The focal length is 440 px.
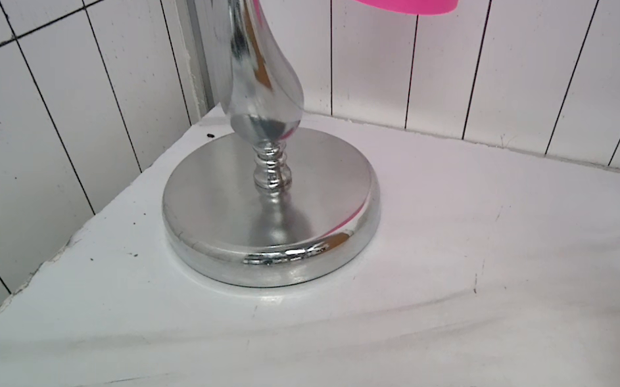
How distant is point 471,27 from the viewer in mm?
364

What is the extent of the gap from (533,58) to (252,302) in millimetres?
288

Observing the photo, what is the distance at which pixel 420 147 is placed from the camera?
37.3 centimetres

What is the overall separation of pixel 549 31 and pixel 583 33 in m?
0.024

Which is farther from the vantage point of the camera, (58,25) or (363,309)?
(58,25)

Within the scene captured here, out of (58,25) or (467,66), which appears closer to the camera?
(58,25)

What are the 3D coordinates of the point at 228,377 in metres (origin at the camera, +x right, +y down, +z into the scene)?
(-0.040, 0.087, 0.218)

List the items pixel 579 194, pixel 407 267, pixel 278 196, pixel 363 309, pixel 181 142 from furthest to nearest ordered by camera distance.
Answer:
pixel 181 142, pixel 579 194, pixel 278 196, pixel 407 267, pixel 363 309

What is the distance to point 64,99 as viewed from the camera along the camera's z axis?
0.344m

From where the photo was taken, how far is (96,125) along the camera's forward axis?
370 mm

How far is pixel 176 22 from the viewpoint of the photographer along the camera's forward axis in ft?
1.420

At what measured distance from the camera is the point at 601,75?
344mm

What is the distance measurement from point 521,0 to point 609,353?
0.825 ft

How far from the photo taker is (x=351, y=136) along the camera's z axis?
0.389m

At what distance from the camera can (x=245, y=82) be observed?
0.798ft

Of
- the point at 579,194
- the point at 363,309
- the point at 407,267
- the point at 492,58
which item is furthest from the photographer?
the point at 492,58

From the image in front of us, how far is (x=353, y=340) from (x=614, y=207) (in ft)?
0.735

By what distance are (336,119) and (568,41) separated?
0.197 m

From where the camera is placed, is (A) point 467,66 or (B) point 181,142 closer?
(A) point 467,66

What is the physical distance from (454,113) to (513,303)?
0.205m

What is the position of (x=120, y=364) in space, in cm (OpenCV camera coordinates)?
(-9.5, 8.3, 22.8)

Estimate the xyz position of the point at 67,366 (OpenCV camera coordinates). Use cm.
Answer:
(-12.2, 8.3, 23.0)

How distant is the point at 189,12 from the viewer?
1.413 ft
